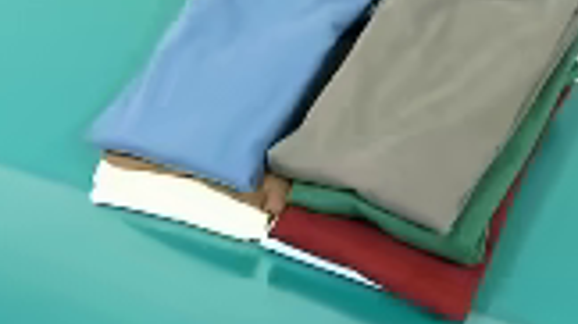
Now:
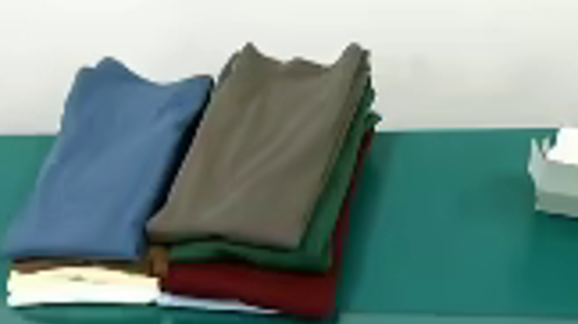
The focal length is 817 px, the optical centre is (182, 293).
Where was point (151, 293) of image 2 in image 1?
[256, 231]
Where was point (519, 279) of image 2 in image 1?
out of view
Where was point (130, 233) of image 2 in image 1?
[248, 155]
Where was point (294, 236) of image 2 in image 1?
[447, 219]
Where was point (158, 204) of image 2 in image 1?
[290, 126]
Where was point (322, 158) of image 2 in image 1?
[507, 119]
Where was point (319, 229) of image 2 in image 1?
[478, 211]
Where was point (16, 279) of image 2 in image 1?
[104, 172]
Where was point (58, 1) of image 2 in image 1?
out of view
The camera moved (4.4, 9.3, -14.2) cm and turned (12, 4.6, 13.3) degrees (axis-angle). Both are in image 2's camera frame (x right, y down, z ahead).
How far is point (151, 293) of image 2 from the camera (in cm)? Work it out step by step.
Match in image 1: (256, 231)
Lens distortion: small
Without the rotation = (256, 231) rotated by (-12, -4.6, -13.3) degrees = (194, 394)
Shift in y = 394 - 293 = 101 px
Pixels from centre = 394 - 293 = 101 px
Depth = (focal length * move down - pixels from centre * move ahead) / shift = (817 * 9.3 - 101 * (-14.2)) / 101 = (7598.1 - (-1434.2)) / 101 = 9032.3 / 101 = 89.4 cm
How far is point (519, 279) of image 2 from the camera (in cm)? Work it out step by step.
Match in image 1: out of view, so can't triangulate
Depth: about 83.6 cm
